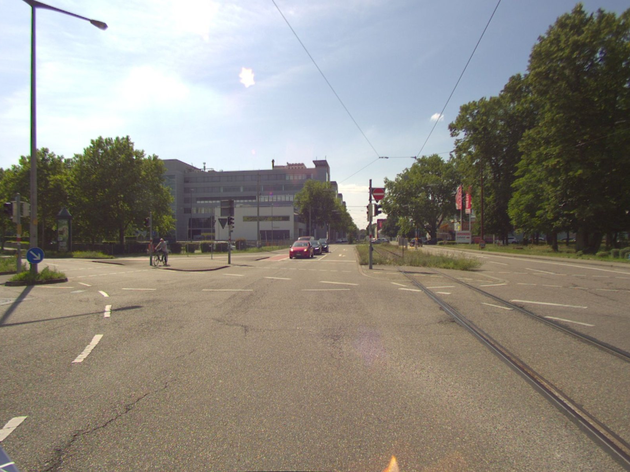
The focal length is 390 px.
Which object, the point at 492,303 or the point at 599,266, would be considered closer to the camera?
the point at 492,303

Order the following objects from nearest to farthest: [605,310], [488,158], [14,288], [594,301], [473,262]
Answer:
[605,310]
[594,301]
[14,288]
[473,262]
[488,158]

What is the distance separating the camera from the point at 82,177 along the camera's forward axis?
4984 cm

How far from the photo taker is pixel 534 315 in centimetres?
793

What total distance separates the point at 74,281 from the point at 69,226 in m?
31.7

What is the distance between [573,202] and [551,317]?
35.9 m

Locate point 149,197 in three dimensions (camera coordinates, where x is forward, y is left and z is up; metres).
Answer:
(52.28, 22.66, 5.10)

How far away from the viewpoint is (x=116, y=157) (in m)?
51.8

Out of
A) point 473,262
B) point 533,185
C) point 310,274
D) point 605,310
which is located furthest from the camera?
point 533,185

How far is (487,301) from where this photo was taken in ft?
30.9

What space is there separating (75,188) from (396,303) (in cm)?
5183

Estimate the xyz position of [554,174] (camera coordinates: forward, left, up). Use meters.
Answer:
(35.83, -20.73, 5.18)

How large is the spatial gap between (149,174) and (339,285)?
46603mm

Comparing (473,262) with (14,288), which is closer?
(14,288)

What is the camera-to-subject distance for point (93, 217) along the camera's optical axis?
46.9 m

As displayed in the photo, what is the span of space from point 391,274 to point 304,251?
628 inches

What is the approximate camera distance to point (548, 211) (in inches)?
1501

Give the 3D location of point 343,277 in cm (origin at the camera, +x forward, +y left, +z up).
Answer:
(1610, -115, -162)

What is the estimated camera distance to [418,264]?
21.3 m

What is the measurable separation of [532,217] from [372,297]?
3871 cm

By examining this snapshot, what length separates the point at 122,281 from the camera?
596 inches

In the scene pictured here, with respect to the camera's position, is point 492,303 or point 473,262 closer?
point 492,303

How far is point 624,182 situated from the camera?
136 ft
